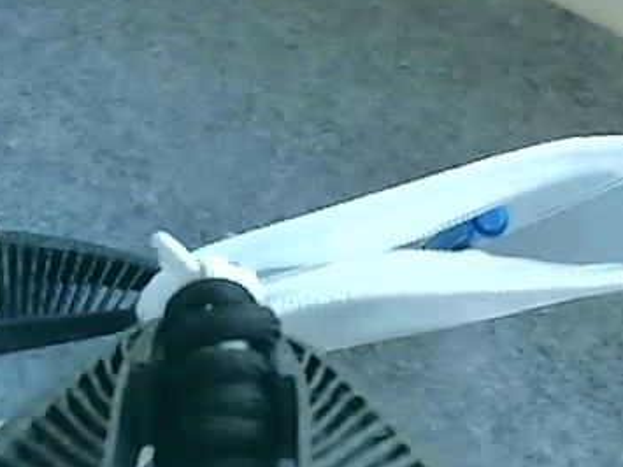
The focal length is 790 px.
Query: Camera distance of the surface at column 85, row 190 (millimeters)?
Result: 421
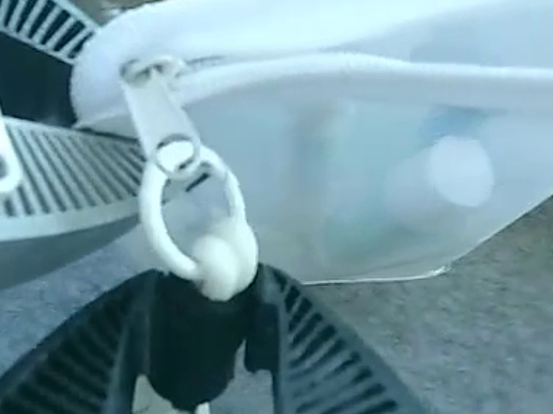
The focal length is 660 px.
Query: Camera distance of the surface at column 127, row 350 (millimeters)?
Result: 107
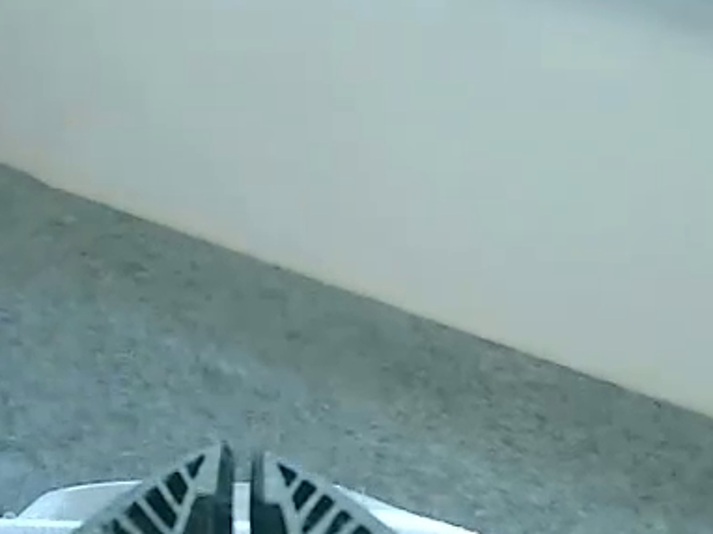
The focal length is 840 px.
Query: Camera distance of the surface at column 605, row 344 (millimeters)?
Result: 545
